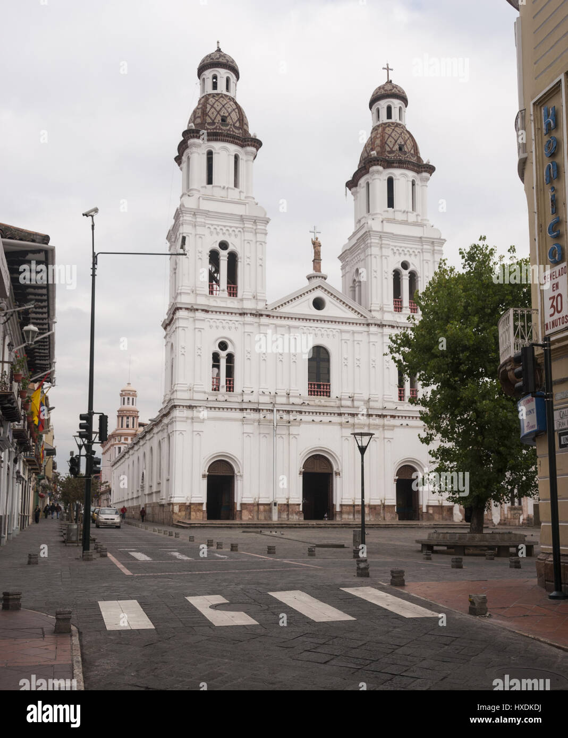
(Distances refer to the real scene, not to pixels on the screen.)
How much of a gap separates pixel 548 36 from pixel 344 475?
38.8 metres

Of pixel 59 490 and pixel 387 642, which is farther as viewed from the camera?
pixel 59 490

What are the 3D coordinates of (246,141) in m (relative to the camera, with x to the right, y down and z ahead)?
(-2.51, -15.35, 51.03)

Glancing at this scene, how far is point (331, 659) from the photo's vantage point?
313 inches

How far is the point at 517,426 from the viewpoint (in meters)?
22.3

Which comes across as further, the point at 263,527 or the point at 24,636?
the point at 263,527

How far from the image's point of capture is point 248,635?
9.19 m

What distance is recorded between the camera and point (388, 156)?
5416 cm

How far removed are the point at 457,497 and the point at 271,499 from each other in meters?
25.1

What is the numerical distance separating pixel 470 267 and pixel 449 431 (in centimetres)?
530

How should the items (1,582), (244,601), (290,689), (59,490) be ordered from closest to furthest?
(290,689) < (244,601) < (1,582) < (59,490)

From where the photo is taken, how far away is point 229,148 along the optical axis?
167 ft

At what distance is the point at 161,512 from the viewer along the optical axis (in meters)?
50.5

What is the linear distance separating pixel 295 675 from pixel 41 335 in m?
22.1

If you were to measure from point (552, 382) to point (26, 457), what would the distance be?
30.4m

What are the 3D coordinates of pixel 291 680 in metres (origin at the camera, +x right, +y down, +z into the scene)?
(0.07, 2.92, 7.09)

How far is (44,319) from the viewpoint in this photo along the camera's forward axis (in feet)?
92.2

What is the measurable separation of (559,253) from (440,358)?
10.5 m

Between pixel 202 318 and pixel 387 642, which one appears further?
pixel 202 318

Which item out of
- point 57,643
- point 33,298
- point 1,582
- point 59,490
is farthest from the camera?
point 59,490

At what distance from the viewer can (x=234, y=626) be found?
973 cm

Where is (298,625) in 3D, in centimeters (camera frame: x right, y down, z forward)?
(19, 334, 986)

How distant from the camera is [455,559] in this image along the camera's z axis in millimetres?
17438
